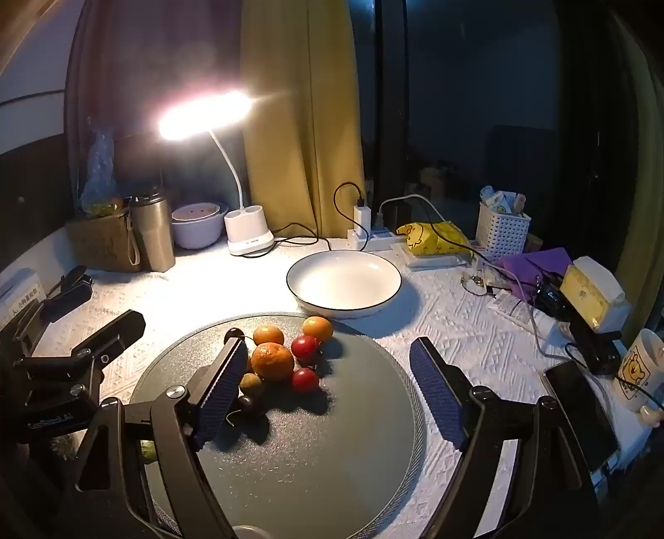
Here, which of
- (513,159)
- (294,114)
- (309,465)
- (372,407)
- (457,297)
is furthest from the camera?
(513,159)

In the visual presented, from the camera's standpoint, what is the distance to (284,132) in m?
0.453

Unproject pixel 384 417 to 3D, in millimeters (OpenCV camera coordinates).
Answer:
(54, 141, 214)

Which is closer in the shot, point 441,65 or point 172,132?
point 172,132

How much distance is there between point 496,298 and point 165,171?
30.51 inches

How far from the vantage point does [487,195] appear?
0.452m

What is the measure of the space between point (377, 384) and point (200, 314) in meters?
0.271

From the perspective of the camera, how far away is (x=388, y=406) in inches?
8.81

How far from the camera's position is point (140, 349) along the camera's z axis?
0.895 feet

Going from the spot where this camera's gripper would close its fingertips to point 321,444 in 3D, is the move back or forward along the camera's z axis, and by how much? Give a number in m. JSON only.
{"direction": "forward", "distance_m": 0.061}

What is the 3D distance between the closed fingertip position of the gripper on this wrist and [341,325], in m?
0.209

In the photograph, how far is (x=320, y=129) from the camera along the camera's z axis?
0.464m

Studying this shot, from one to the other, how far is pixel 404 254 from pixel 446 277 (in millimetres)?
93

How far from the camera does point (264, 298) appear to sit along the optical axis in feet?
1.288

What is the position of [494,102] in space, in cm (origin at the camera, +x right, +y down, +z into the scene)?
(44.9, -46.0, 46.9)

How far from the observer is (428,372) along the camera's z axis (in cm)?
9.3

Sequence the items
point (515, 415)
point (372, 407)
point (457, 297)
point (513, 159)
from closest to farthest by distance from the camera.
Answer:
1. point (515, 415)
2. point (372, 407)
3. point (457, 297)
4. point (513, 159)

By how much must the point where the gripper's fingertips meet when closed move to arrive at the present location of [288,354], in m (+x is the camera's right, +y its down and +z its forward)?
(-0.043, 0.049, 0.123)

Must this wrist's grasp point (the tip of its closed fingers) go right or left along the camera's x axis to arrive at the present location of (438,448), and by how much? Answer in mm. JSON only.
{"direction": "right", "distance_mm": 101}

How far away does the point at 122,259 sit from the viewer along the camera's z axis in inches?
16.25

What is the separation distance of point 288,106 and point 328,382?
47.0cm

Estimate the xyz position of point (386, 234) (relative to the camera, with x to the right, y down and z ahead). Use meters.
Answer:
(0.128, -0.082, 0.552)

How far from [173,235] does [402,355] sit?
0.481 meters

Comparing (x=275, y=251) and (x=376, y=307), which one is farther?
(x=275, y=251)

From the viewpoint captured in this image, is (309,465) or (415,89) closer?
(309,465)

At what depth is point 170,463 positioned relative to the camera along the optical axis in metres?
0.040

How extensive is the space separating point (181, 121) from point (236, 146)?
0.600 ft
